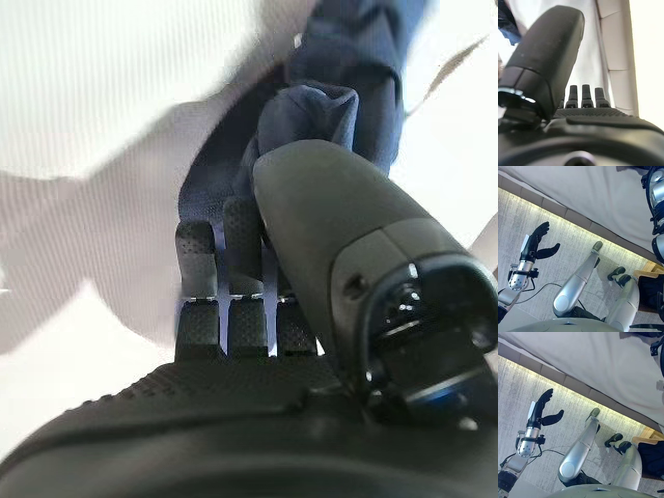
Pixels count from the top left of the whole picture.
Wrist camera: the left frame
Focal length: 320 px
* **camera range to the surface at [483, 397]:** 0.05 m.
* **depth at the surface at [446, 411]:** 0.05 m.
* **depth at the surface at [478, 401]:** 0.05 m.
